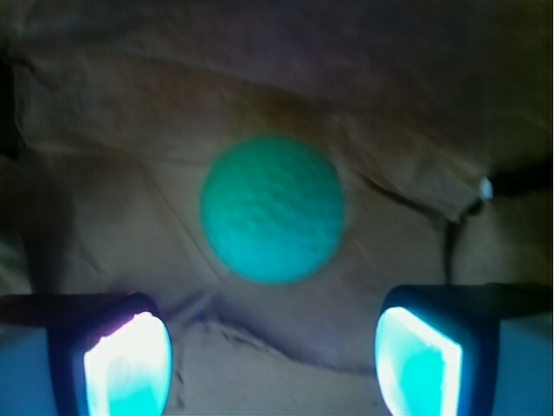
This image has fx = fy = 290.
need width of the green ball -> ~3.6 cm
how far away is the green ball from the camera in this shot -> ~6.5 cm
